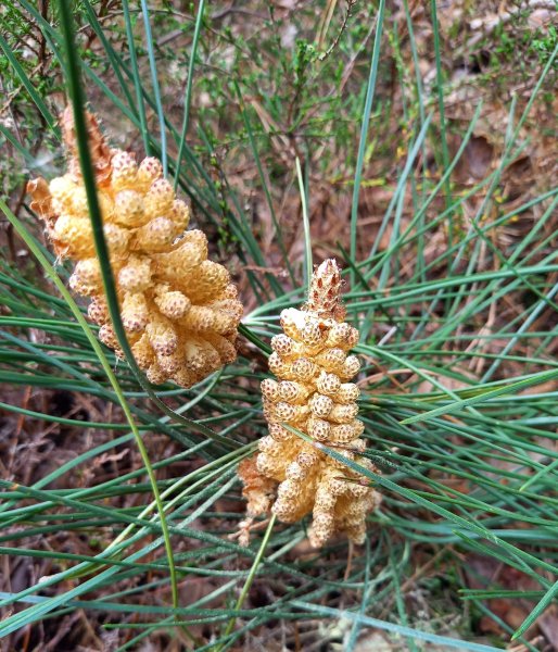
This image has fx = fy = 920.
1. Give me the direct distance from the point at (326, 430) to the pollen-covered cone near (315, 416).
~0.2in.
2. Give me the direct distance from the point at (213, 346) to the point at (106, 182).
~1.8in.
3. Estimate depth: the pollen-covered cone near (315, 416).
~8.4in.
4. How far away does the point at (132, 179) sit from the point where this was shot?
~7.5in.
5. I'd like the distance from the camera to the point at (326, 430).
~8.3in.
6. Report the depth value at the point at (106, 182).
~7.5in.
